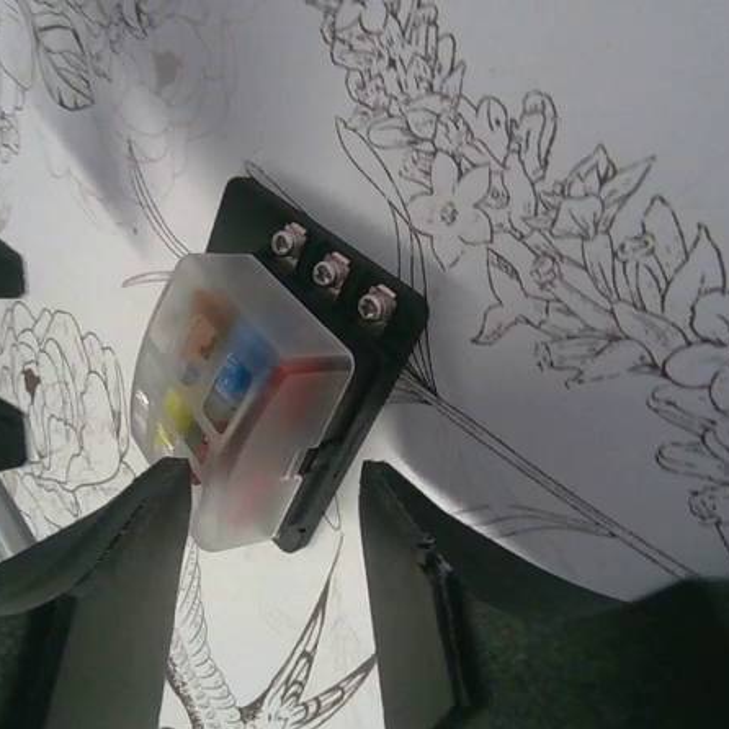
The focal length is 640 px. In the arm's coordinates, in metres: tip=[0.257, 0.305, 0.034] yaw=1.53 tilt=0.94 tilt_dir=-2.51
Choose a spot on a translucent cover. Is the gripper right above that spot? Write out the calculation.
Translucent cover: pixel (241, 375)
Going straight down, the gripper lands at: (260, 473)
Error right in the image ≈ 0.001 m
Error up in the image ≈ 0.024 m
Image right, in the arm's axes = (cos(yaw), sin(yaw)) = (cos(1.53), sin(1.53)) = (0.041, 0.999)
Image up, in the arm's axes = (-sin(yaw), cos(yaw)) = (-0.999, 0.041)
Move = error right * image right + error up * image up = 0.001 * (0.041, 0.999) + 0.024 * (-0.999, 0.041) = (-0.024, 0.002) m
Goal = tip + move = (0.257, 0.305) + (-0.024, 0.002) = (0.233, 0.307) m
Length of the move = sqrt((-0.024)^2 + 0.002^2) = 0.024 m
Lined up (within 0.02 m)? 0.024 >= 0.02, so no
